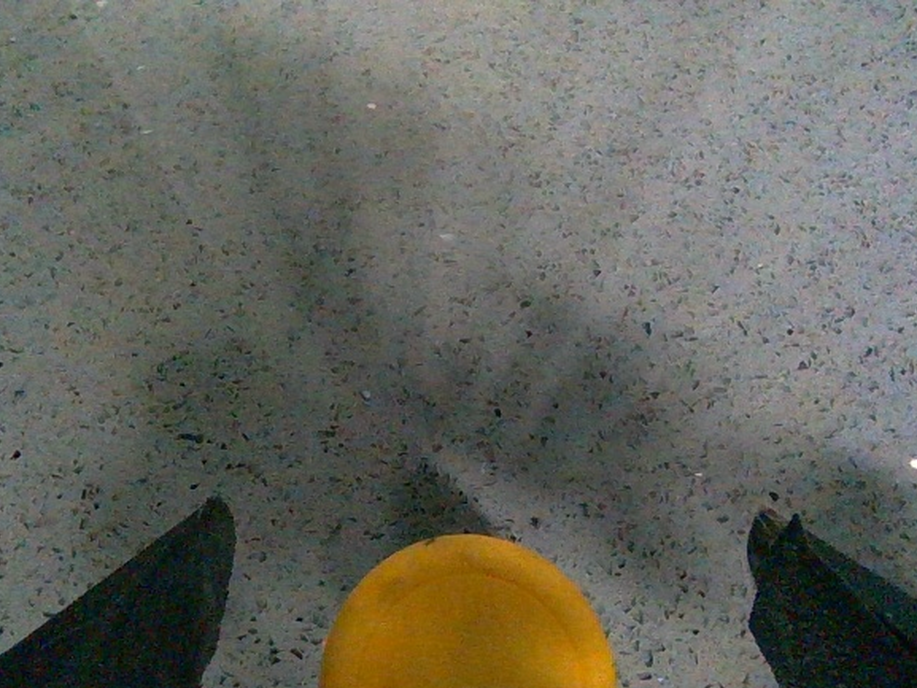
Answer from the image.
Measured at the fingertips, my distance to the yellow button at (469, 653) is 2 cm.
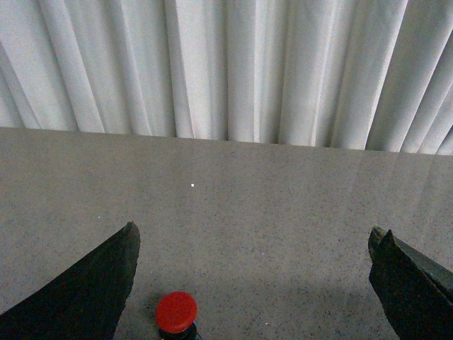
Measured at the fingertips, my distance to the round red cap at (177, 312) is 19 cm.
